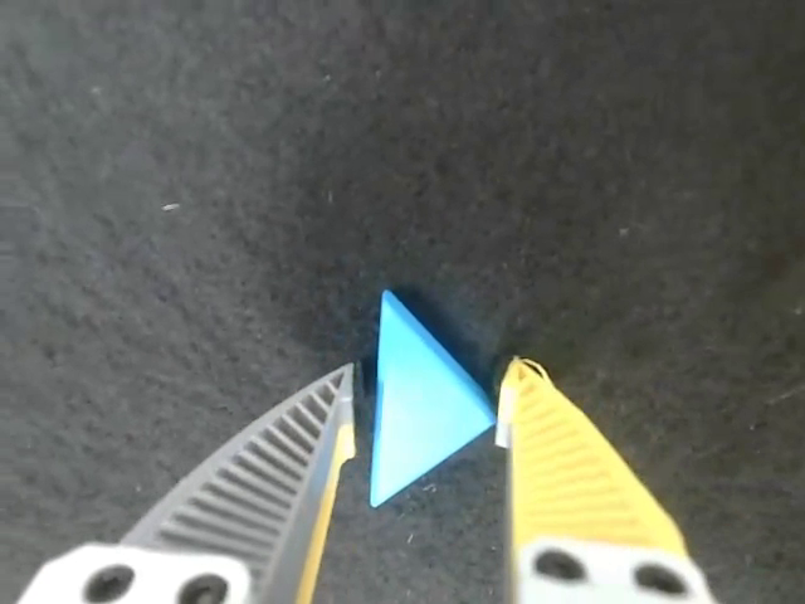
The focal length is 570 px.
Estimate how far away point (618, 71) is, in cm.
9.2
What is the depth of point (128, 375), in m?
0.119
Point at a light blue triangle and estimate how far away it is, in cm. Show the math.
Location: (420, 402)
Edge pixels: (375, 398), (491, 404)
Span in pixels = √((491 − 375)² + (404 − 398)²) = 116 px
True span ≈ 2.2 cm
Distance from the camera = focal length × true span ÷ span in pixels = 570 × 2.2 ÷ 116 = 10.8 cm
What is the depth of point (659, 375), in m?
0.114
